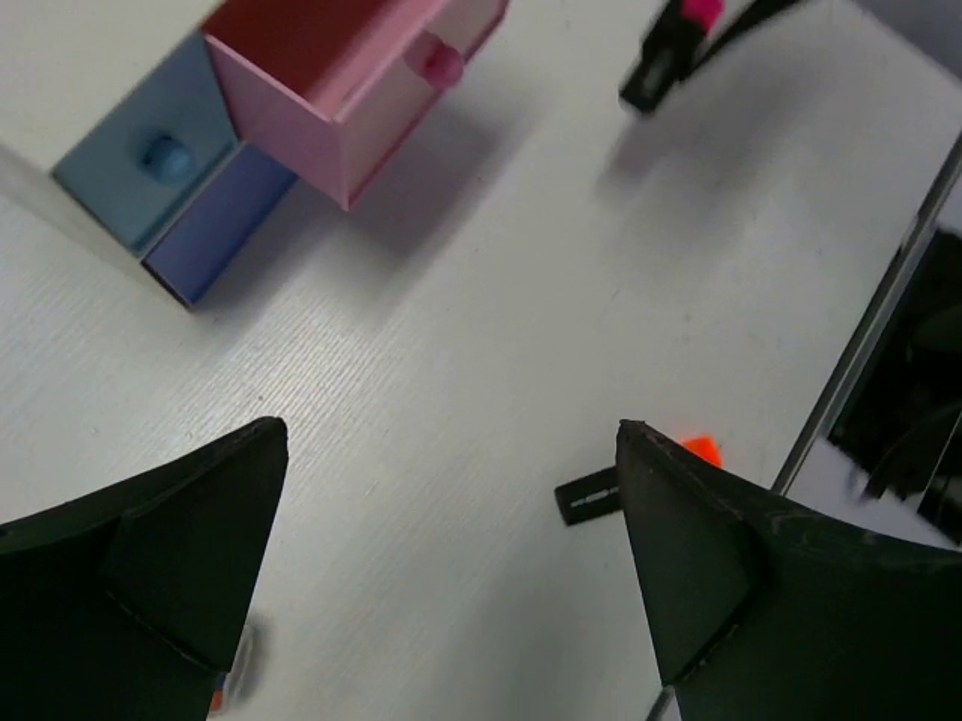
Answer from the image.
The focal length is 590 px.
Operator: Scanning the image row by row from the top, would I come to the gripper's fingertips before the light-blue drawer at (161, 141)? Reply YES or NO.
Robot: NO
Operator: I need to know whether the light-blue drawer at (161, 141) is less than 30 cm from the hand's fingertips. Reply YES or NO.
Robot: YES
